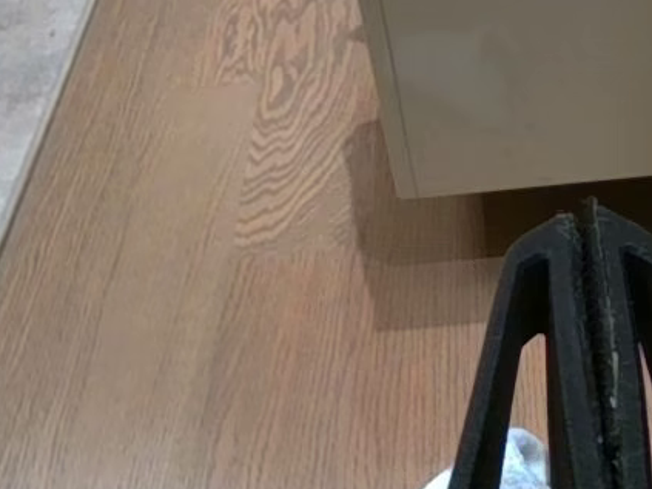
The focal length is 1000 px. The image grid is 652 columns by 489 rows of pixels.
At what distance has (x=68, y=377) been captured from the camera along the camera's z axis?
1022mm

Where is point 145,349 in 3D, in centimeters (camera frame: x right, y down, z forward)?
(-17.6, 10.3, 102.7)

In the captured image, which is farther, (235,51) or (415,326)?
(235,51)

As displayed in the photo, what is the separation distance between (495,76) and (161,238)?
1.493 ft

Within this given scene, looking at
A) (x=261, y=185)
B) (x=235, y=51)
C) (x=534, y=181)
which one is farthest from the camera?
(x=235, y=51)

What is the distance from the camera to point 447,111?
0.876 m

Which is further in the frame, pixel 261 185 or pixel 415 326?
pixel 261 185

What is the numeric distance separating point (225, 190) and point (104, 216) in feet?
0.452

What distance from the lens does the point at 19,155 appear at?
128.1 cm

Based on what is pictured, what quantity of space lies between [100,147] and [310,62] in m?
0.281

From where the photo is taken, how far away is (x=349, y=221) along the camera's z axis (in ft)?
3.606

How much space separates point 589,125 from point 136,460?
20.09 inches

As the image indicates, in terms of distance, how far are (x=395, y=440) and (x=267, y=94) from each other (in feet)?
1.822

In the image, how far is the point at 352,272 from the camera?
1045mm

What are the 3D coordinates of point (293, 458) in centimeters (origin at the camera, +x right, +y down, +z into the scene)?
(-2.9, 19.0, 90.0)

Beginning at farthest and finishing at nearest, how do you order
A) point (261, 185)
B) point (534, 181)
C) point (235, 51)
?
point (235, 51), point (261, 185), point (534, 181)

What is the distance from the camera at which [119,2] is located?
1499 millimetres

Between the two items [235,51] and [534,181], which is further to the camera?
[235,51]

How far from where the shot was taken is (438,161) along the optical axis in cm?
91.5

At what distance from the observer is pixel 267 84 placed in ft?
4.274

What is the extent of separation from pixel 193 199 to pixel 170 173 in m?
0.059

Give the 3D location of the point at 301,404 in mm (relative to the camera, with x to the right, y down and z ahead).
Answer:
(-23, 148, 940)

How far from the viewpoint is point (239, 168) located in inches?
47.17
